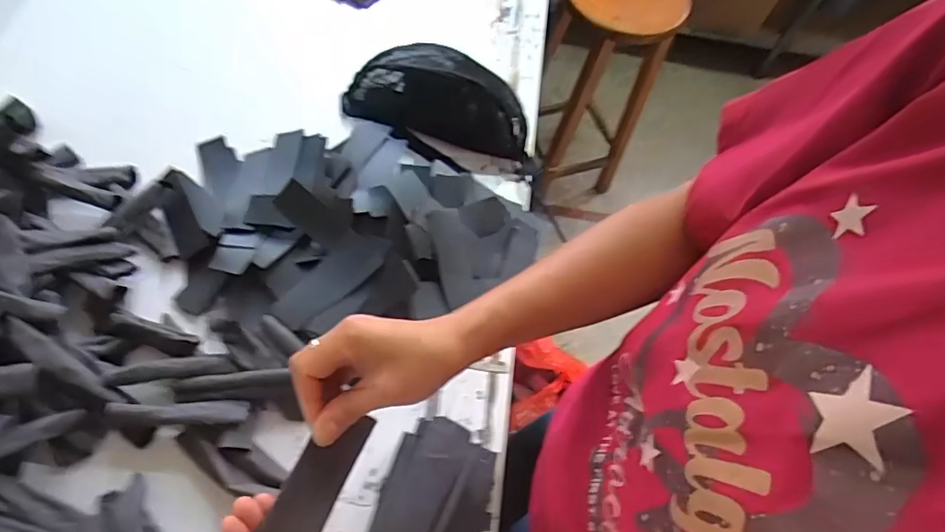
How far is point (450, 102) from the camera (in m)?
0.776
